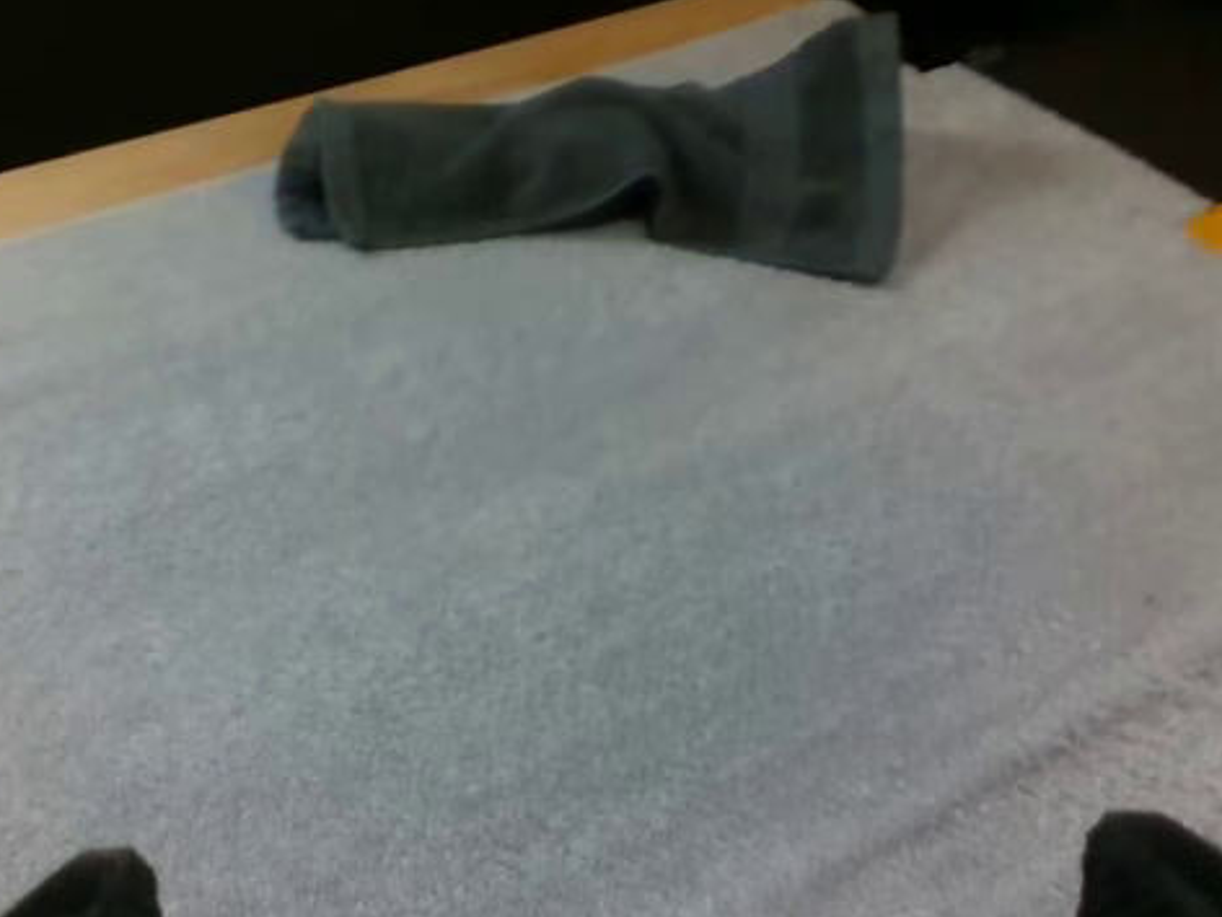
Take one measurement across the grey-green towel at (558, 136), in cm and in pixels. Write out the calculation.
True size ≈ 26.3 cm
Opposite edges: (298, 127), (901, 149)
Apparent size = √((901 − 298)² + (149 − 127)²) = 603 px
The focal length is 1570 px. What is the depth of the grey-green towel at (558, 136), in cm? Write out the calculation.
Distance from the camera = focal length × true size ÷ apparent size = 1570 × 26.3 ÷ 603 = 68.5 cm
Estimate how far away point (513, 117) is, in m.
0.695
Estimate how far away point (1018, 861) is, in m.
0.451
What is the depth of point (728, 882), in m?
0.441
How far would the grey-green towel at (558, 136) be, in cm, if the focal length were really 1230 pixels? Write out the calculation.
Distance from the camera = focal length × true size ÷ apparent size = 1230 × 26.3 ÷ 603 = 53.6 cm
